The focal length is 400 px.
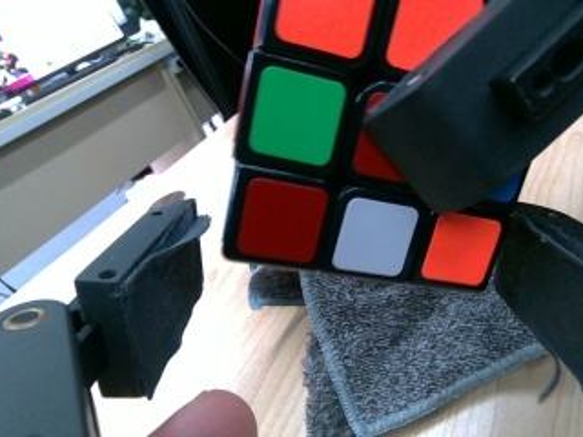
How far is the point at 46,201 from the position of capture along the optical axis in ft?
4.80

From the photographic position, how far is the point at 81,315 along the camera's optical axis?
0.07 m

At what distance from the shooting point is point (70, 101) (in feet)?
4.89

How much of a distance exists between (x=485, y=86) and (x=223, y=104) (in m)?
1.53

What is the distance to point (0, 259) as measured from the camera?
136.7 centimetres

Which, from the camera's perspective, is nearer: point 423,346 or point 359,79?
point 359,79

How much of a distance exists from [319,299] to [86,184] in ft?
5.27

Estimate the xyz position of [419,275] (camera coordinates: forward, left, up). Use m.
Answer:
(0.106, -0.035, -0.016)

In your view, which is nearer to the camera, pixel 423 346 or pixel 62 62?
pixel 423 346

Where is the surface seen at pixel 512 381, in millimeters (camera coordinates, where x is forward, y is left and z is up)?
(163, -95, -70)

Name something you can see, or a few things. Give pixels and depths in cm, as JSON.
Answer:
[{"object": "grey cloth", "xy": [407, 335], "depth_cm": 18.6}, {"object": "monitor", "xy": [13, 35], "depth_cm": 164.1}]

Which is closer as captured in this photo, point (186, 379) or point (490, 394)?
point (490, 394)

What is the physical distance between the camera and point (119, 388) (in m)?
0.07

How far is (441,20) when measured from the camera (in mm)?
88

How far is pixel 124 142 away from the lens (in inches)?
66.23

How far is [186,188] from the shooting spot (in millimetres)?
477

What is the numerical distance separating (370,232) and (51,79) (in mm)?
2046

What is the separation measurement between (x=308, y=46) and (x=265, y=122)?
0.070 ft
